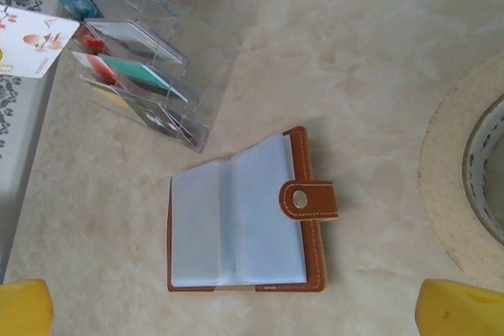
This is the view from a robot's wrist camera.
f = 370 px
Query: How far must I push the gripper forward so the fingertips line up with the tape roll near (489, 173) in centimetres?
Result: 9.0 centimetres
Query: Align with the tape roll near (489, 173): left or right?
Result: right
